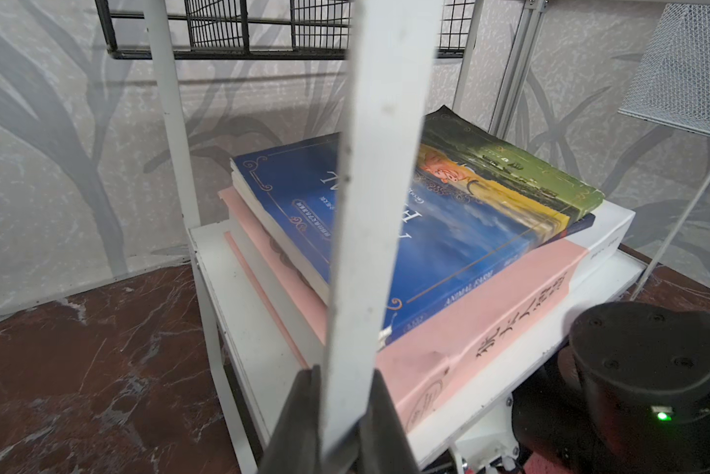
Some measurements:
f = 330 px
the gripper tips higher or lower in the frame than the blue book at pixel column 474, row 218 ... lower
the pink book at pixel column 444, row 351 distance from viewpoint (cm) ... 13.4
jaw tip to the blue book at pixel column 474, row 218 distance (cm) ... 12.8
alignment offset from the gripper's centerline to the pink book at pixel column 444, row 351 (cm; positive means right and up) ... (4.4, -2.5)
